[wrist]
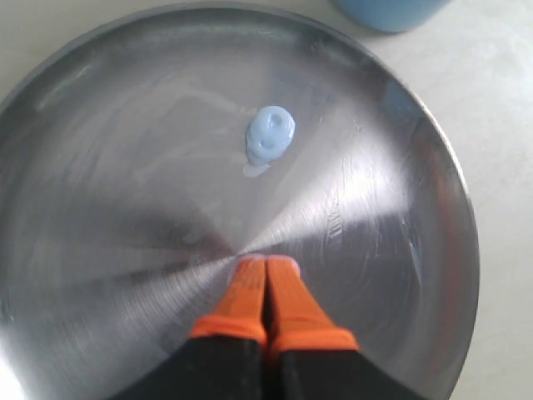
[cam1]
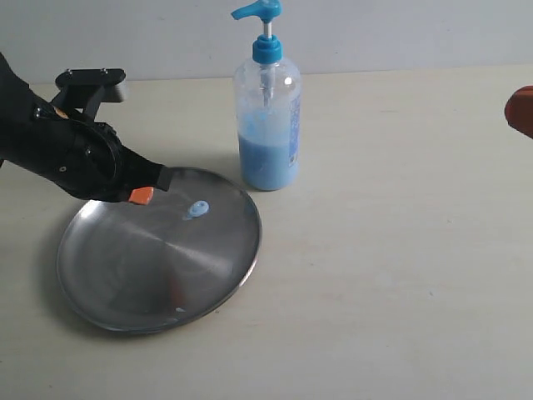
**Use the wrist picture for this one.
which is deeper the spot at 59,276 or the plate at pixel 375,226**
plate at pixel 375,226

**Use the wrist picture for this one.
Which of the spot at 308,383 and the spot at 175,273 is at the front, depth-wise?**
spot at 308,383

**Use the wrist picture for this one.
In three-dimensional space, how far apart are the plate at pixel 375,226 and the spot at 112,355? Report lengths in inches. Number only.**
6

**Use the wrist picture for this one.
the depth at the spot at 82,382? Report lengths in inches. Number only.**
8

